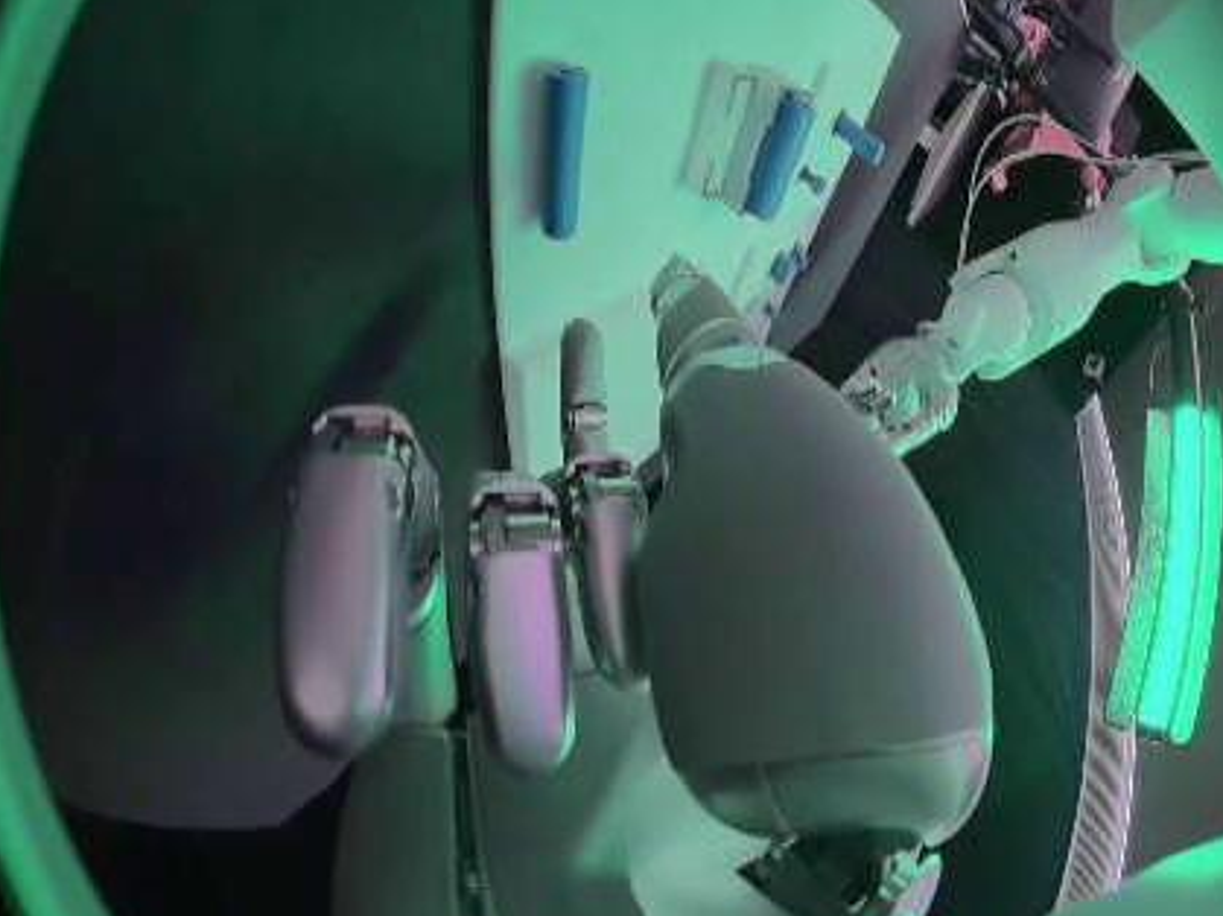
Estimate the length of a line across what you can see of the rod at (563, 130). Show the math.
True size ≈ 4.8 cm
Opposite edges: (559, 238), (566, 66)
Size in the image = √((566 - 559)² + (238 - 66)²) = 172 px
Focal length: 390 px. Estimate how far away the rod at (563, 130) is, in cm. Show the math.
Depth = focal length · true size / size in the image = 390 · 4.8 / 172 = 10.9 cm
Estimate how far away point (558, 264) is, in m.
0.163
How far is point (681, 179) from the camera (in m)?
0.189
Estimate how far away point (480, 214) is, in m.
0.122
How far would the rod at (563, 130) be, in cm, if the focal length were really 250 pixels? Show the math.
Depth = focal length · true size / size in the image = 250 · 4.8 / 172 = 7.0 cm
